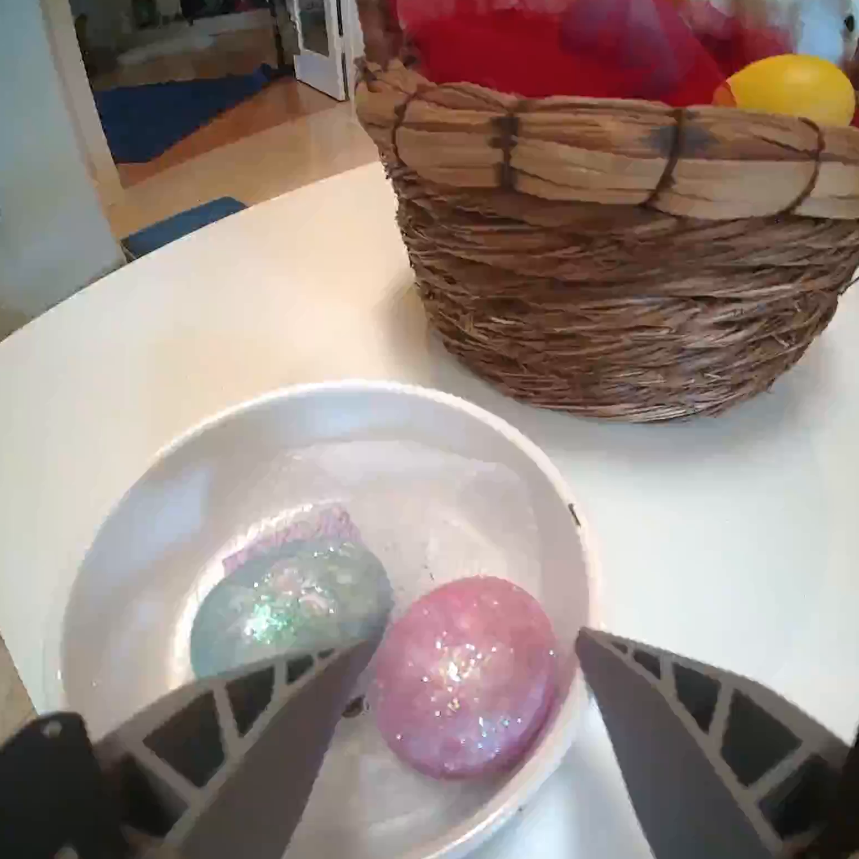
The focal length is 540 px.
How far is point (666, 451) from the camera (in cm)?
22.7
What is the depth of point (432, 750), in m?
0.11
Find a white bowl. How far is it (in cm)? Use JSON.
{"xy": [447, 492], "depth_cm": 17.6}
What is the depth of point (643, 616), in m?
0.18
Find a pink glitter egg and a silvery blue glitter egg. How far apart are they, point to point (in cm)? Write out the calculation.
Pink glitter egg: pixel (466, 667), depth ≈ 11.3 cm
Silvery blue glitter egg: pixel (314, 594), depth ≈ 12.4 cm
Offset in the image plane ≈ 3.8 cm
Depth offset = 12.4 - 11.3 = 1.1 cm
Straight-line distance = √(offset in the image plane² + depth offset²) = √(3.8² + 1.1²) = 4.0 cm
